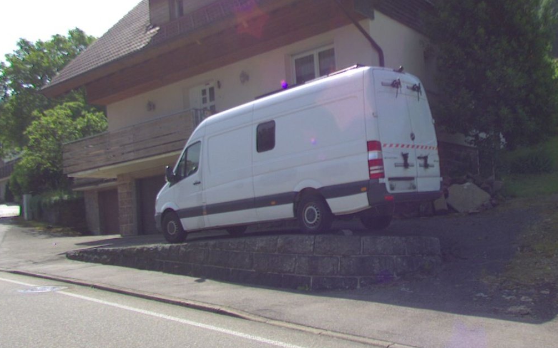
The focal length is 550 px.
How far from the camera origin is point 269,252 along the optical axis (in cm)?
952

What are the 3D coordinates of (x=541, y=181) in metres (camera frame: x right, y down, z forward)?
(6.48, 0.17, 13.07)

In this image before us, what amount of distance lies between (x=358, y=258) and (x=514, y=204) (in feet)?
15.5

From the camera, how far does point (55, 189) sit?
33984 millimetres

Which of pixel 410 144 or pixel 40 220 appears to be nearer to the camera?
pixel 410 144

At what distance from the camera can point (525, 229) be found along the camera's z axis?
31.3 feet

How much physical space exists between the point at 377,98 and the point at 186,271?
522 centimetres

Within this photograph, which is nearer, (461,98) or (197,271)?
(197,271)

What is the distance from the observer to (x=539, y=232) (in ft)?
30.2

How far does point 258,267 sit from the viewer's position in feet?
31.9

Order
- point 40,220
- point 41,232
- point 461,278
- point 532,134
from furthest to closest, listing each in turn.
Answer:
point 40,220 > point 41,232 > point 532,134 > point 461,278

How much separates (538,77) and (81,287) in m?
11.6

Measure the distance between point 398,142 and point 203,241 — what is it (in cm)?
570

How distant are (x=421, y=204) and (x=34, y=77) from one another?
34.3 metres

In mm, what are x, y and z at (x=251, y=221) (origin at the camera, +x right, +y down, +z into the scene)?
(-486, 878, 10469)

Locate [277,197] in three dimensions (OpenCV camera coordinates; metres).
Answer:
(0.00, 0.41, 9.91)

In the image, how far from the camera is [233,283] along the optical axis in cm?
1010

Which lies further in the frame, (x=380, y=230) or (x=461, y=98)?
(x=461, y=98)

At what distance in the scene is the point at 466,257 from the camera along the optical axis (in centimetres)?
884

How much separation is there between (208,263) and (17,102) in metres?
30.6

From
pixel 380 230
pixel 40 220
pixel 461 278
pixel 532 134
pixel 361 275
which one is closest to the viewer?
pixel 461 278

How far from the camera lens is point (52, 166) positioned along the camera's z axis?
104 ft

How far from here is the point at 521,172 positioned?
1446cm
